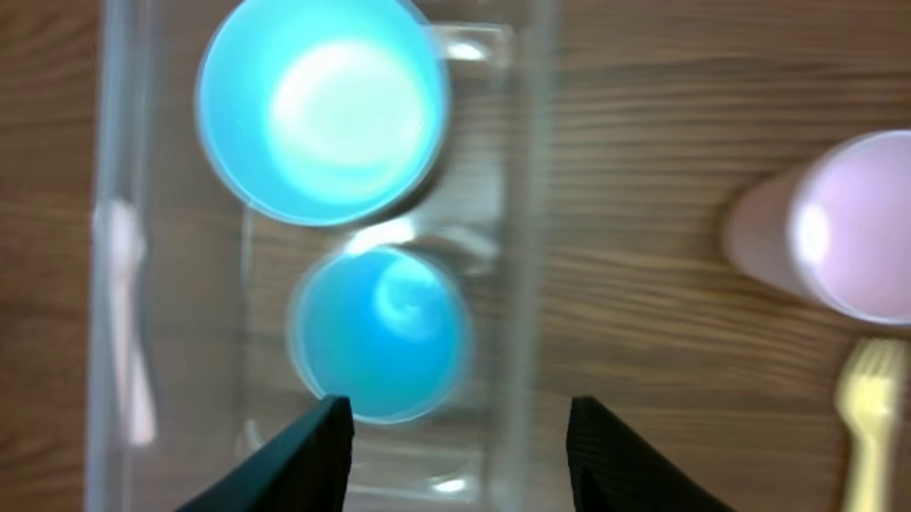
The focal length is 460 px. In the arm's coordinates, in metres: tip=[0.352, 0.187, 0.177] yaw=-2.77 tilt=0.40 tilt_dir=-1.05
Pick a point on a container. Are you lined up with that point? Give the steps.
Container: at (197, 390)
Where the gripper would land: (472, 303)
Offset right in the image ≈ -0.178 m
Offset up in the image ≈ -0.060 m
Image right, in the arm's axes = (cos(yaw), sin(yaw)) = (cos(-2.77), sin(-2.77)) = (-0.932, -0.363)
Image up, in the arm's axes = (-sin(yaw), cos(yaw)) = (0.363, -0.932)
Move = offset right · image right + offset up · image up = -0.178 · (-0.932, -0.363) + (-0.060) · (0.363, -0.932) = (0.144, 0.121) m
Target = tip + move = (0.352, 0.187) + (0.144, 0.121) = (0.496, 0.308) m
Distance to move = √(0.144² + 0.121²) = 0.188 m
Lined up (within 0.02 m)? 0.188 ≥ 0.02, so no
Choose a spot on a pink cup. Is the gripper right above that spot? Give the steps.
Pink cup: at (817, 232)
Where the gripper would land: (472, 303)
Offset right in the image ≈ 0.187 m
Offset up in the image ≈ 0.043 m
Image right, in the arm's axes = (cos(yaw), sin(yaw)) = (cos(-2.77), sin(-2.77)) = (-0.932, -0.363)
Image up, in the arm's axes = (-sin(yaw), cos(yaw)) = (0.363, -0.932)
Move = offset right · image right + offset up · image up = 0.187 · (-0.932, -0.363) + 0.043 · (0.363, -0.932) = (-0.159, -0.108) m
Target = tip + move = (0.352, 0.187) + (-0.159, -0.108) = (0.193, 0.079) m
Distance to move = √((-0.159)² + (-0.108)²) = 0.192 m
Lined up (within 0.02 m)? 0.192 ≥ 0.02, so no
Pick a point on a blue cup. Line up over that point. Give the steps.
Blue cup: at (323, 80)
Where the gripper would land: (472, 303)
Offset right in the image ≈ -0.085 m
Offset up in the image ≈ 0.129 m
Image right, in the arm's axes = (cos(yaw), sin(yaw)) = (cos(-2.77), sin(-2.77)) = (-0.932, -0.363)
Image up, in the arm's axes = (-sin(yaw), cos(yaw)) = (0.363, -0.932)
Move = offset right · image right + offset up · image up = -0.085 · (-0.932, -0.363) + 0.129 · (0.363, -0.932) = (0.126, -0.089) m
Target = tip + move = (0.352, 0.187) + (0.126, -0.089) = (0.478, 0.098) m
Distance to move = √(0.126² + (-0.089)²) = 0.154 m
Lined up before moving (within 0.02 m)? 0.154 ≥ 0.02, so no
